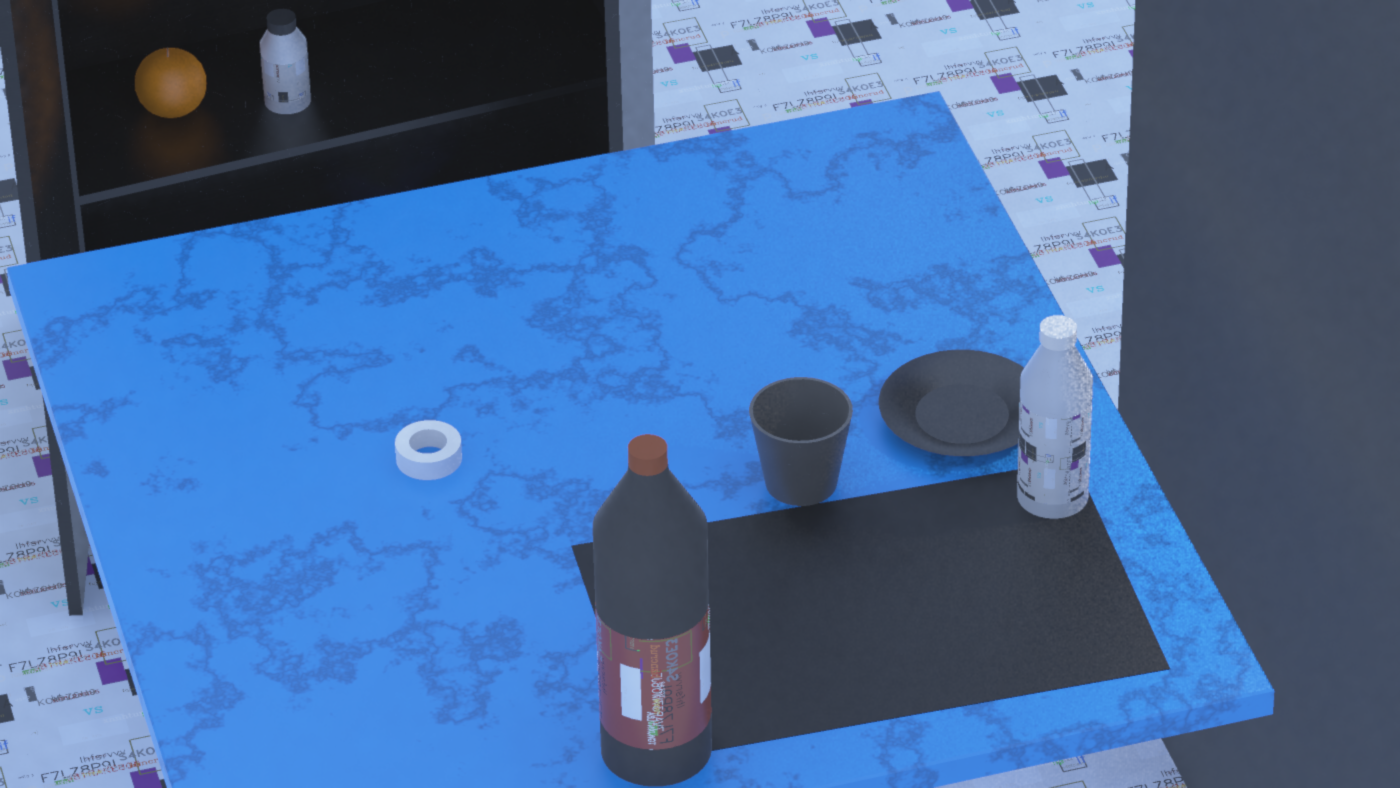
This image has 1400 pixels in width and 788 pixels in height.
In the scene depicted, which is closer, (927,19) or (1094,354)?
(1094,354)

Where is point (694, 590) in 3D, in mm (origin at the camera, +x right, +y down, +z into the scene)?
(-4, 150, 4138)

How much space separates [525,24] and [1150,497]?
4.847 ft

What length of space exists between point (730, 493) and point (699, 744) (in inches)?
13.34

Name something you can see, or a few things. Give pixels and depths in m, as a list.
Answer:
- bottle (1055,424): 4.424 m

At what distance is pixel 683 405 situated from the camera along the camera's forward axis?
461.1cm

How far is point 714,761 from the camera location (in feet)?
14.012

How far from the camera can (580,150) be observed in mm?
6020

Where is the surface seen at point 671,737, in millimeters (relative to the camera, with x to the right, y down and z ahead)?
(-22, 267, 4217)

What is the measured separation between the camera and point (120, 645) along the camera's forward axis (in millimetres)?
5485

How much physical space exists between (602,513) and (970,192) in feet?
2.705

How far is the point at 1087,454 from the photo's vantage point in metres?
4.466

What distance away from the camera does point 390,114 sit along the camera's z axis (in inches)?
223.12

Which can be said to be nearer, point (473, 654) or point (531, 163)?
point (473, 654)

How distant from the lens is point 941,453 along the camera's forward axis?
453.1 centimetres

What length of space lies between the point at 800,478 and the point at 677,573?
38.5 centimetres

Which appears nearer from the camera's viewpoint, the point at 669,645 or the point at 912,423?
the point at 669,645

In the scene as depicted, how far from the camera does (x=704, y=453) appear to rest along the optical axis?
456.2 centimetres
